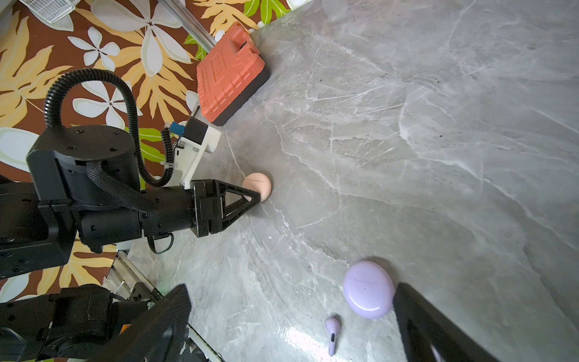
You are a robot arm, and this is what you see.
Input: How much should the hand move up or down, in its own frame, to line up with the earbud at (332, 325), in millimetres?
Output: The gripper's vertical error to the earbud at (332, 325), expressed in its own frame, is 136 millimetres down.
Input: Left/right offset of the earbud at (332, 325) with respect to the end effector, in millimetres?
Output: I'd say 46 millimetres to the right.
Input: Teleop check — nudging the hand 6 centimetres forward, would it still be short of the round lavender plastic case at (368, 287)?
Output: yes
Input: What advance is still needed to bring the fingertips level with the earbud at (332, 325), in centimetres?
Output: 6.7 centimetres or so.
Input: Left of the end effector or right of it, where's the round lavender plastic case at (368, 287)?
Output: I'd say right.
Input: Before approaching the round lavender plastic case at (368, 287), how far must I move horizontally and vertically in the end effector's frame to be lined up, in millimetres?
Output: It's 78 millimetres to the right and 89 millimetres down in the gripper's frame.
